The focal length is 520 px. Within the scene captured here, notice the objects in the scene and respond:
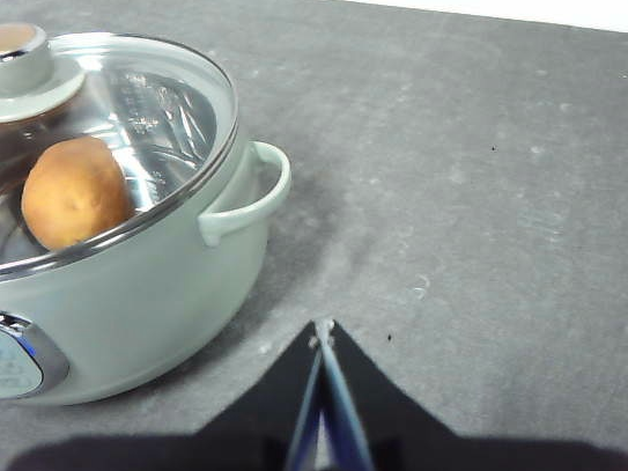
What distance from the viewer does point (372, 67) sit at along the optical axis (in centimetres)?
61.7

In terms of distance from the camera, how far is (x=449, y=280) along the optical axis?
15.35 inches

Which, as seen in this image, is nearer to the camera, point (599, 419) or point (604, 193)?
point (599, 419)

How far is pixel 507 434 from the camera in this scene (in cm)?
30.8

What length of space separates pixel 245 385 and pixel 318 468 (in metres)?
0.079

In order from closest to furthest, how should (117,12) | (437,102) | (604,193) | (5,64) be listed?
(5,64) → (604,193) → (437,102) → (117,12)

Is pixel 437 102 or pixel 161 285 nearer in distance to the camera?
pixel 161 285

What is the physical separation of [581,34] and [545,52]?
0.225 ft

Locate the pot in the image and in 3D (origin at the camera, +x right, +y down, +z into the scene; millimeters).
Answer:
(118, 284), at (-98, 25, 265)

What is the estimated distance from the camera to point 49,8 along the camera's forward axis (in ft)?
2.653

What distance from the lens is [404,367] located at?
34.4 centimetres

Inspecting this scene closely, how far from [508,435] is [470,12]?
58.4cm

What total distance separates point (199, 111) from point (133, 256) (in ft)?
0.471

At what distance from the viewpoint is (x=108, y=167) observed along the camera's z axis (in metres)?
0.354

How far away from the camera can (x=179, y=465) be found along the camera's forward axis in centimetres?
5.4

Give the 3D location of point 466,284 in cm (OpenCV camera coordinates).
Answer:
(11.4, 3.6, 38.7)

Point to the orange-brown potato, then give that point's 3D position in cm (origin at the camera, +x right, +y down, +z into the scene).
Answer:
(74,193), at (-15.1, -2.6, 33.2)

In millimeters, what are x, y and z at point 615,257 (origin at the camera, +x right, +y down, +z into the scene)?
(229, 17, 394)

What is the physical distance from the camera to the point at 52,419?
337 mm
